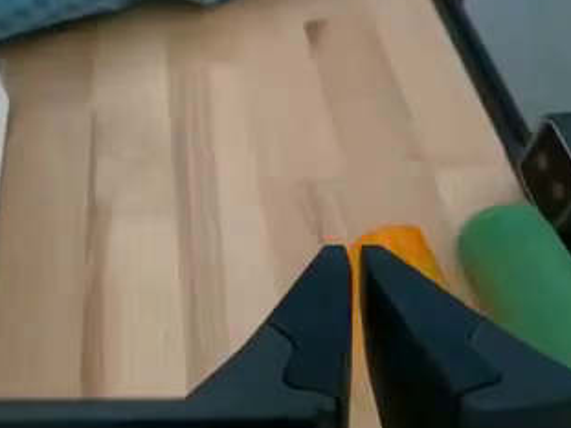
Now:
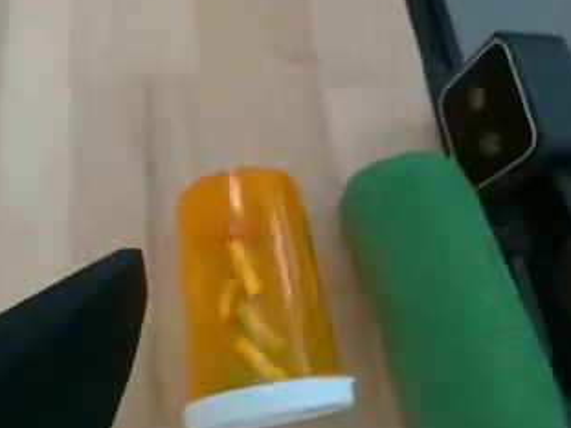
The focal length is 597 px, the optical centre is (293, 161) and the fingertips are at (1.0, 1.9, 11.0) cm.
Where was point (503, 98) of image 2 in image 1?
[559, 158]
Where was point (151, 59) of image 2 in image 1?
[311, 171]
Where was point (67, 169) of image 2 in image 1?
[268, 248]
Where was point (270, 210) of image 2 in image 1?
[409, 248]
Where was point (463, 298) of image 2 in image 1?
[555, 297]
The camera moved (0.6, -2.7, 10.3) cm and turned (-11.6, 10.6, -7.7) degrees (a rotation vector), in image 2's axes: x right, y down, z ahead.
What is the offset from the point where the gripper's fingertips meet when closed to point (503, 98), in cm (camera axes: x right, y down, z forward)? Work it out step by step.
In image 1: (559, 158)
Lens distortion: small
Corrected for the turn = (559, 158) rotated by (11.6, -10.6, 7.7) degrees = (444, 67)
Disparity in x = 444 - 503 = -59 px
Pixels from centre = 444 - 293 = 151 px
Depth = (focal length × move right - pixels from centre × move ahead) / disparity = (597 × 0.6 - 151 × 10.3) / (-59) = (358.2 - 1555.3) / (-59) = -1197.1 / (-59) = 20.3 cm
Right of the camera = (x - centre x) × depth / focal length = (503 - 293) × 20.3 / 597 = 7.1 cm
Down from the camera = (y - centre y) × depth / focal length = (98 - 161) × 20.3 / 597 = -2.1 cm
From the fingertips = (right, down, depth) - fingertips = (7.1, -2.1, 20.3) - (1.0, 1.9, 11.0) = (6.1, -4.0, 9.3) cm
Would closing now pinch that exact spot? no
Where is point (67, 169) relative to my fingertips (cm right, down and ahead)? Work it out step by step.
In image 1: (268, 248)
Lens distortion: small
Corrected for the turn = (268, 248) rotated by (11.6, -10.6, 7.7) degrees = (152, 115)
Disparity in x = 152 - 67 = 85 px
Pixels from centre = 152 - 293 = -141 px
Depth = (focal length × move right - pixels from centre × move ahead) / disparity = (597 × 0.6 - (-141) × 10.3) / 85 = (358.2 - (-1452.3)) / 85 = 1810.5 / 85 = 21.3 cm
Right of the camera = (x - centre x) × depth / focal length = (67 - 293) × 21.3 / 597 = -8.1 cm
Down from the camera = (y - centre y) × depth / focal length = (169 - 161) × 21.3 / 597 = 0.3 cm
From the fingertips = (right, down, depth) - fingertips = (-8.1, 0.3, 21.3) - (1.0, 1.9, 11.0) = (-9.1, -1.6, 10.3) cm
Would closing now pinch that exact spot? no
